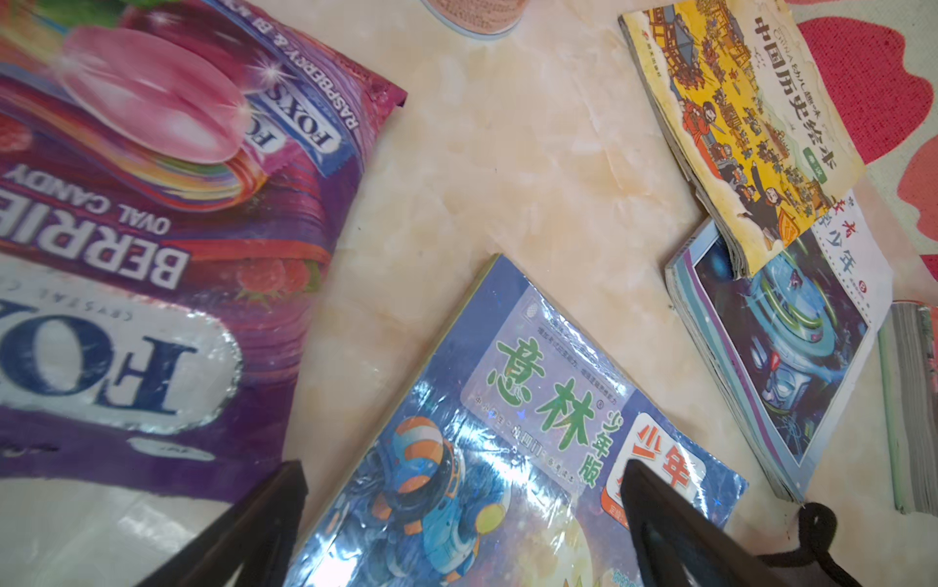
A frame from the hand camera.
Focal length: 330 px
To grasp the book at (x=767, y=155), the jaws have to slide right.
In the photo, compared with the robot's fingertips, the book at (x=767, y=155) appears higher.
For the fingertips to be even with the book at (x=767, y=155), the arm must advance 0.207 m.
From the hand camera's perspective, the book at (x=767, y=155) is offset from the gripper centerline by 0.059 m up.
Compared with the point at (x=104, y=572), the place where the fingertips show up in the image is higher.
